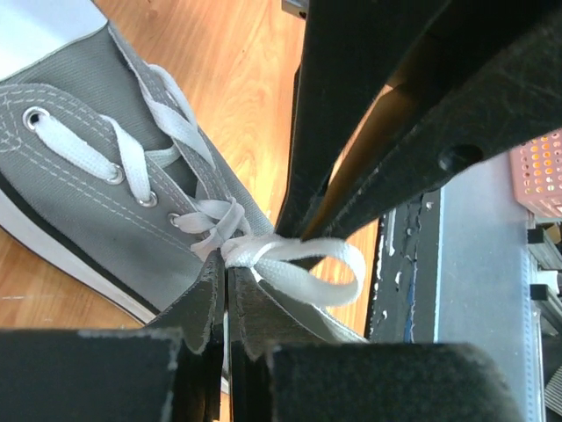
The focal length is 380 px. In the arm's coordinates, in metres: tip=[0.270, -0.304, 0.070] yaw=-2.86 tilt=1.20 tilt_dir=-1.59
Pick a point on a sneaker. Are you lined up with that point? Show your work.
Sneaker: pixel (64, 141)
Spot straight below the gripper: (227, 259)
Offset right in the picture ≈ -0.061 m
Offset up in the picture ≈ 0.037 m
Picture right, in the arm's axes = (cos(yaw), sin(yaw)) = (cos(-2.86), sin(-2.86)) = (-0.961, -0.278)
Picture up, in the arm's axes = (-sin(yaw), cos(yaw)) = (0.278, -0.961)
Move = offset right · picture right + offset up · picture up = -0.061 · (-0.961, -0.278) + 0.037 · (0.278, -0.961) = (0.069, -0.019) m
Target = tip + move = (0.270, -0.304) + (0.069, -0.019) = (0.339, -0.323) m
Distance to move = √(0.069² + (-0.019)²) = 0.072 m
Lined up (within 0.02 m)? 0.072 ≥ 0.02, so no
